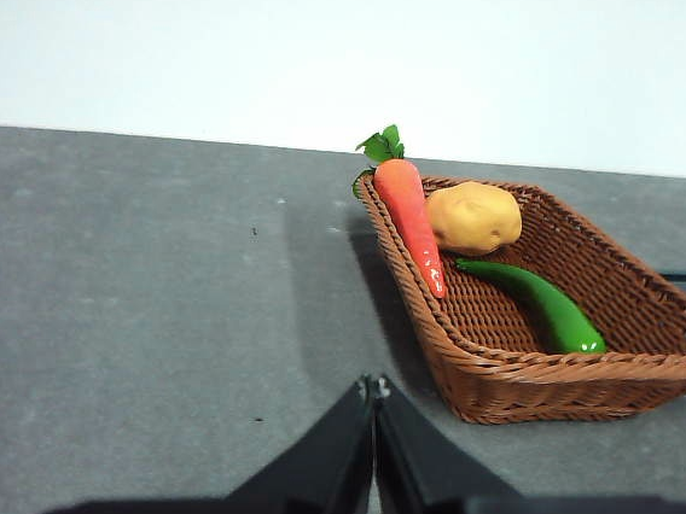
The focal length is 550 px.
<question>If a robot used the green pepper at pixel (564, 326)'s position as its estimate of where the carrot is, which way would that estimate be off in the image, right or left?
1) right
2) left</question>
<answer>1)</answer>
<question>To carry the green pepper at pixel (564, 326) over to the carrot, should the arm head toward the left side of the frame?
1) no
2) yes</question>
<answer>2)</answer>
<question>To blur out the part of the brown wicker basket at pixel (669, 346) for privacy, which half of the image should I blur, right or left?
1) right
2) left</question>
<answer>1)</answer>
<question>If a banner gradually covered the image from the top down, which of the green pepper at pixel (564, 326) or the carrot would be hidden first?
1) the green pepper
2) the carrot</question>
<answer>2)</answer>
